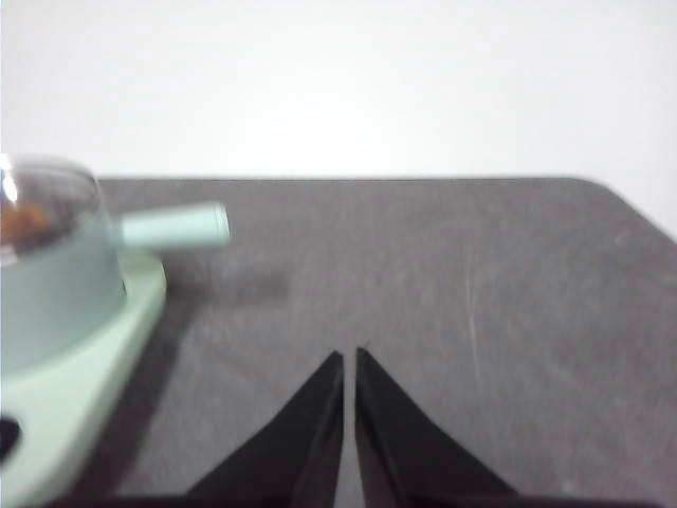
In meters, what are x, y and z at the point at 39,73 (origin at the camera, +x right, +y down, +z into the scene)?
(-0.418, -0.244, 0.649)

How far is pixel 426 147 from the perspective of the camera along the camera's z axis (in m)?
0.701

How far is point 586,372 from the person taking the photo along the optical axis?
0.382 m

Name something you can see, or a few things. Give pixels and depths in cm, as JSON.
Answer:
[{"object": "steamer", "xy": [54, 286], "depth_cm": 29.3}, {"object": "orange-brown potato", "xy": [20, 219], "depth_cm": 30.3}]

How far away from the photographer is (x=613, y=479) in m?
0.300

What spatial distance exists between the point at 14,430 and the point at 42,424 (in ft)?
0.044

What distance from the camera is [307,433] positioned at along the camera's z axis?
3.22 inches

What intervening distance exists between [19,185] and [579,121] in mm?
671

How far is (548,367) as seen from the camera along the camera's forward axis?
1.269 ft

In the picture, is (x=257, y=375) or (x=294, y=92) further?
(x=294, y=92)

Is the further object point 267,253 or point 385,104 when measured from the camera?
point 385,104

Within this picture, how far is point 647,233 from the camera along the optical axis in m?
0.589

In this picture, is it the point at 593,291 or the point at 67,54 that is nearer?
the point at 593,291

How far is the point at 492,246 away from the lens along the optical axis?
0.552 meters

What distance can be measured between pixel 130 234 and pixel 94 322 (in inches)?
2.53

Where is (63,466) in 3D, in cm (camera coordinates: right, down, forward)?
(-15.0, 11.3, 25.3)

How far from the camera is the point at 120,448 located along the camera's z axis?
0.311 m

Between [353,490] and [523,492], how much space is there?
103mm
